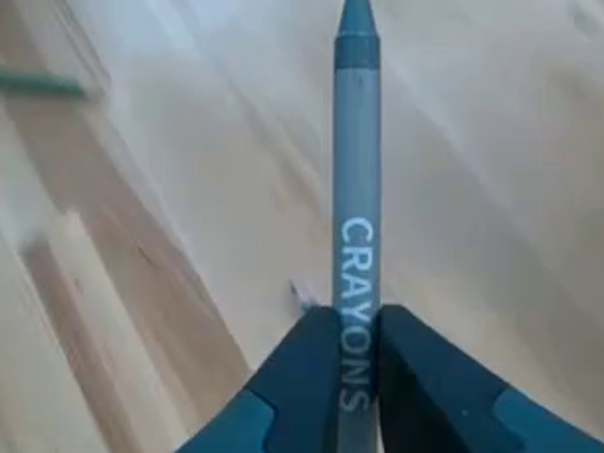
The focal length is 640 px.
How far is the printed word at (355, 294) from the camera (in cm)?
9.8
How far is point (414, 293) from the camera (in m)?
0.278
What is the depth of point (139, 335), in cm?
32.3
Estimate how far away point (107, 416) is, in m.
0.321
